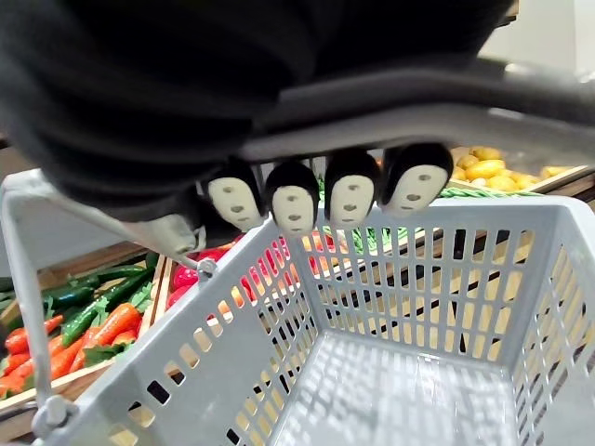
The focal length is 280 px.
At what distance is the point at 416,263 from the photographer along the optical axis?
0.298 m

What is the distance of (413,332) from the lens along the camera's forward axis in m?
0.339

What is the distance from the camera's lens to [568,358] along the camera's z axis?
0.608ft

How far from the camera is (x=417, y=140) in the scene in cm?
6.9

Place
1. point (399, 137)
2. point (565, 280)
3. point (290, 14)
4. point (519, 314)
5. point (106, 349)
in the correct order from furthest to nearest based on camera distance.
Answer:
1. point (106, 349)
2. point (519, 314)
3. point (565, 280)
4. point (399, 137)
5. point (290, 14)

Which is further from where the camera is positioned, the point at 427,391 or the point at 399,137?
the point at 427,391

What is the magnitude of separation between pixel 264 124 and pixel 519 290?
11.83 inches

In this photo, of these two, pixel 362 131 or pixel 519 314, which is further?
pixel 519 314

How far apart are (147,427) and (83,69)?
0.215 metres

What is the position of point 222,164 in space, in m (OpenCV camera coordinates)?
(-0.018, -0.018, 0.074)

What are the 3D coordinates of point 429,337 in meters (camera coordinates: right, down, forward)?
(0.180, 0.134, 0.362)

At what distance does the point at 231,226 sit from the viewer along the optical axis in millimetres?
104

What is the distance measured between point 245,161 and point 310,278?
0.285 metres

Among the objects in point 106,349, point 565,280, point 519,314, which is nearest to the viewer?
point 565,280

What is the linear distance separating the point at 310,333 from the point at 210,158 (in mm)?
336

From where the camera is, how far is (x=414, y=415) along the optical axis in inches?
11.74

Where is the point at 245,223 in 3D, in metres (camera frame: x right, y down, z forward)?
(-0.016, -0.004, 0.101)

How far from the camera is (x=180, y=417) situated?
0.661 ft

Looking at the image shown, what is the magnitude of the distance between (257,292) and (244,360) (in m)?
0.062

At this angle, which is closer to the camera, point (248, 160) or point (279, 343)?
point (248, 160)

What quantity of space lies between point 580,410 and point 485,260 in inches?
5.08

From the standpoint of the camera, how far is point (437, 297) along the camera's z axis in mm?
310

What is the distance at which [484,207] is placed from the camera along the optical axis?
23.8cm
